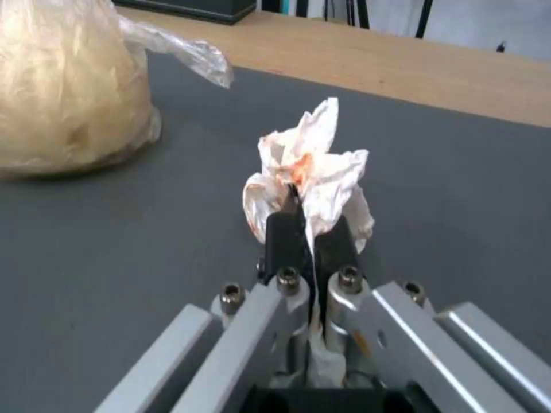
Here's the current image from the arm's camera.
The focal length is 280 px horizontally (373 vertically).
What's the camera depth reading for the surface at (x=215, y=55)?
15 centimetres.

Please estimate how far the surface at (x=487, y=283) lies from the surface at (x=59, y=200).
20 centimetres.

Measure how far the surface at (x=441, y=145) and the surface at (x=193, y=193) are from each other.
17 centimetres.

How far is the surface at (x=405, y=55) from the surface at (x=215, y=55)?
31 centimetres.

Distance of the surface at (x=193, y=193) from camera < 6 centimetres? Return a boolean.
False

